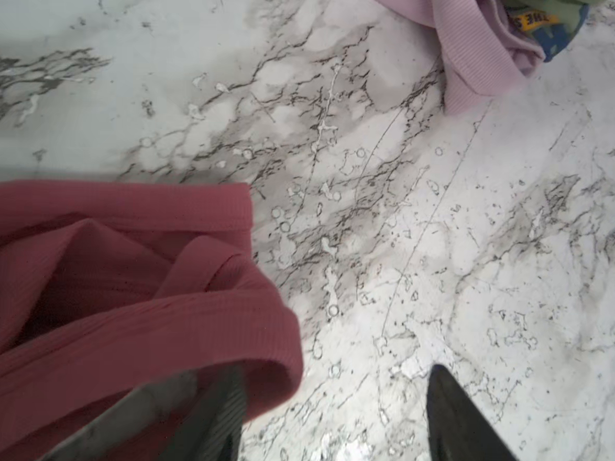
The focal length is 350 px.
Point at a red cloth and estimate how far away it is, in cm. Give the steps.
Position in the image: (11, 304)
Edge pixels: (9, 182), (72, 431)
Span in the image = √((72 − 9)² + (431 − 182)²) = 257 px
Actual span ≈ 8.7 cm
Depth = focal length × actual span ÷ span in the image = 350 × 8.7 ÷ 257 = 11.8 cm
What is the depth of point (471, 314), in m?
0.206
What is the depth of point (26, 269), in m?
0.122
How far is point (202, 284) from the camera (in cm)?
13.4
